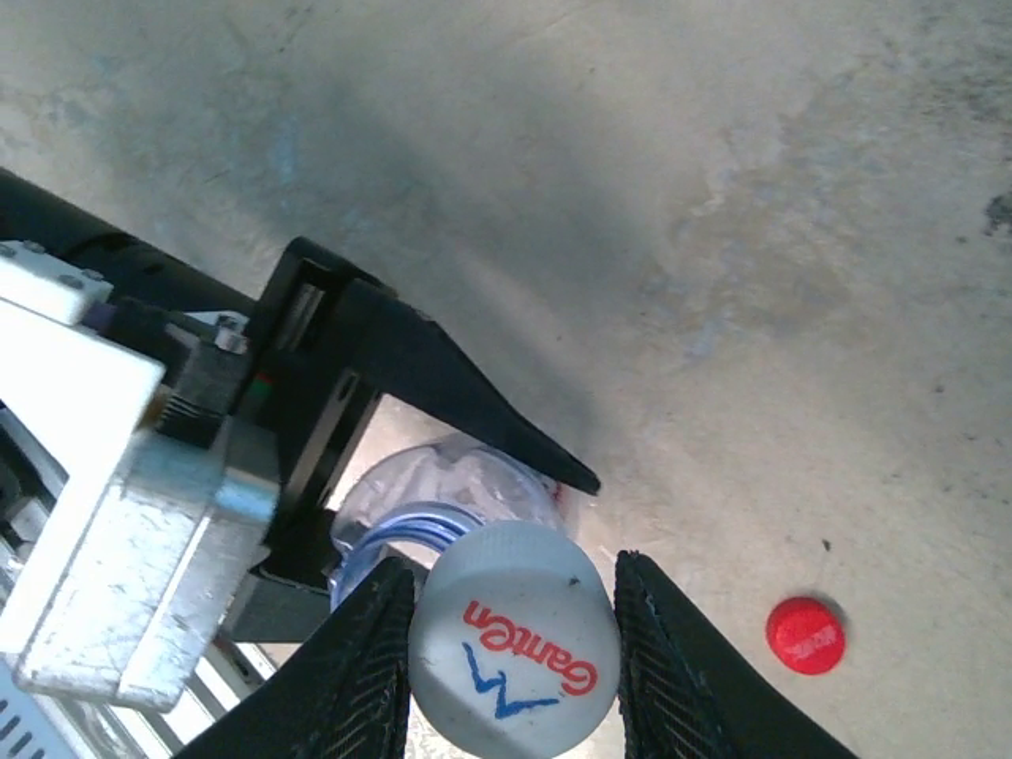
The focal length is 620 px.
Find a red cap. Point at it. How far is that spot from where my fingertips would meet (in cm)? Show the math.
Where the fingertips would meet: pixel (515, 587), depth ≈ 9.6 cm
Red cap: pixel (807, 636), depth ≈ 25.8 cm
Forward = object depth - fingertip depth = 25.8 - 9.6 = 16.2 cm
Right of the fingertips ≈ 12.5 cm
Down from the fingertips ≈ 7.7 cm
Straight-line distance = √(forward² + right² + down²) = √(16.2² + 12.5² + 7.7²) = 21.9 cm
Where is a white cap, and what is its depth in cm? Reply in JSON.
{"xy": [514, 631], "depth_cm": 8.7}
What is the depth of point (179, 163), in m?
0.323
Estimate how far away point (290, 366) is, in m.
0.152
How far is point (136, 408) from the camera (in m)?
0.094
